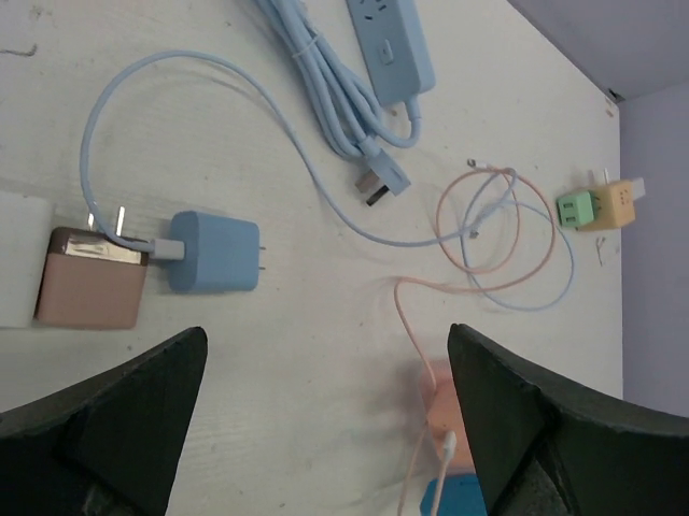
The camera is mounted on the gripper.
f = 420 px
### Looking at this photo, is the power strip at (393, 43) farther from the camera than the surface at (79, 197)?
Yep.

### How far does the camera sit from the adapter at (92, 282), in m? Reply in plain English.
The adapter at (92, 282) sits 0.189 m from the camera.

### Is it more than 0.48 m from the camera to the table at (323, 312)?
Nope.

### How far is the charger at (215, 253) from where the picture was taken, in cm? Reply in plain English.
The charger at (215, 253) is at a depth of 22.3 cm.

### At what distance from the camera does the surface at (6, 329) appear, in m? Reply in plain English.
The range from the camera to the surface at (6, 329) is 0.191 m.

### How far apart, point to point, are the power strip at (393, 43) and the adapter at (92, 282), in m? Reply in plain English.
As the crow flies, the power strip at (393, 43) to the adapter at (92, 282) is 0.268 m.

